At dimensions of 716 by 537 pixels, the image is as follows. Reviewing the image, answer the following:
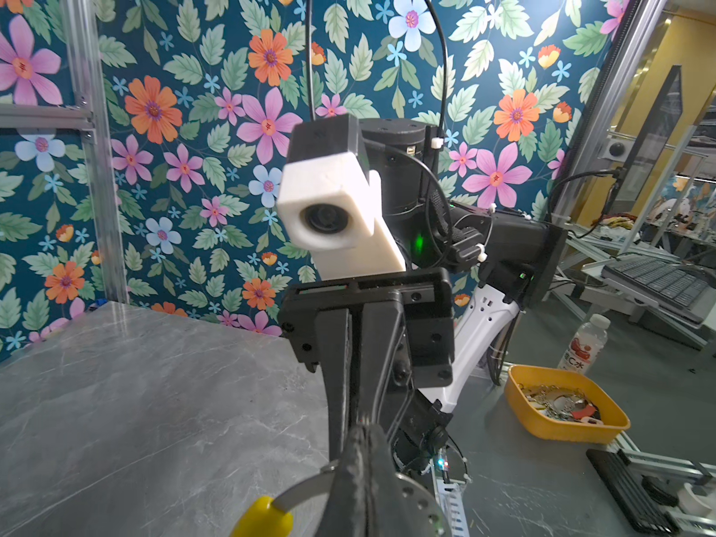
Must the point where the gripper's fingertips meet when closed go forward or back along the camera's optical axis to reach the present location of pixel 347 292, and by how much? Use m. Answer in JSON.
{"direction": "forward", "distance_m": 0.083}

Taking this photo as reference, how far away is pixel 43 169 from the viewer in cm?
60.3

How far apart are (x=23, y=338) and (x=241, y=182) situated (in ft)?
1.70

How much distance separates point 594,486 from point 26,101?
4.082ft

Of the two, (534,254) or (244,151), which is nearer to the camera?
(534,254)

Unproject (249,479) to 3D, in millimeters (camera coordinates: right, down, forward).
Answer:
(-167, 307, 468)

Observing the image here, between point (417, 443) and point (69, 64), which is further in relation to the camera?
point (69, 64)

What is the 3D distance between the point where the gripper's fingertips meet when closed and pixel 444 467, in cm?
51.7

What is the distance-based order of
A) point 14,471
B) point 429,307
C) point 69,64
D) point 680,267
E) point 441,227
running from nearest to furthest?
point 429,307
point 441,227
point 14,471
point 69,64
point 680,267

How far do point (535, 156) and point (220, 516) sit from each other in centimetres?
81.9

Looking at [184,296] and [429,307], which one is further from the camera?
[184,296]

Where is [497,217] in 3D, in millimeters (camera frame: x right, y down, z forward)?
(159, -54, 338)

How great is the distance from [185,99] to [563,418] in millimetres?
1062

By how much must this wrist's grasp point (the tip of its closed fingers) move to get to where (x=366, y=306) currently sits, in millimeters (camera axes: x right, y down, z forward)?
(2, -32, 69)

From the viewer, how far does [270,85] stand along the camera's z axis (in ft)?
2.06

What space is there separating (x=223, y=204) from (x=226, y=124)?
16.6 centimetres

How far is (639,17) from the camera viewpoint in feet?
1.70

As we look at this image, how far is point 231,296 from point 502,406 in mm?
732

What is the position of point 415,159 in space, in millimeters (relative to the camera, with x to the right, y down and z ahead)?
(41, -73, 218)

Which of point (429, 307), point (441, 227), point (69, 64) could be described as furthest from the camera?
point (69, 64)

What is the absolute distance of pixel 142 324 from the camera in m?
0.72

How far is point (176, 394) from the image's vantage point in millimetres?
577

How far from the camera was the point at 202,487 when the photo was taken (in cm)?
44.7

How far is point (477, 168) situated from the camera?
0.65 metres

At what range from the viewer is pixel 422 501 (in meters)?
0.07

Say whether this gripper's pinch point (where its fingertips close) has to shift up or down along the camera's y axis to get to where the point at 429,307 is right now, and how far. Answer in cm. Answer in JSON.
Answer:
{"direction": "up", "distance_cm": 3.0}

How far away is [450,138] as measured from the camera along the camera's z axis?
0.63 m
